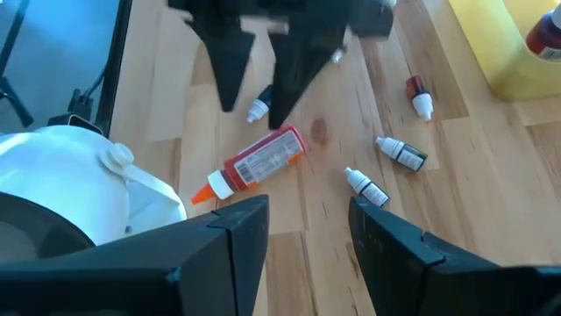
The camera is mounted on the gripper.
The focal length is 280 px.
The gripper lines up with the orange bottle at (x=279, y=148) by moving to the left.
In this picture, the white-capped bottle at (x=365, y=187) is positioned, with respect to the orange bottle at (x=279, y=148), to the right.
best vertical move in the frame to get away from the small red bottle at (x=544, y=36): down
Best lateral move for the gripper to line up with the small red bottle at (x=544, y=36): right.
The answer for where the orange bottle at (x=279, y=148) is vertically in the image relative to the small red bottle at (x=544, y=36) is down.
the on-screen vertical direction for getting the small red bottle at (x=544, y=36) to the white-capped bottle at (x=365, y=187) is down
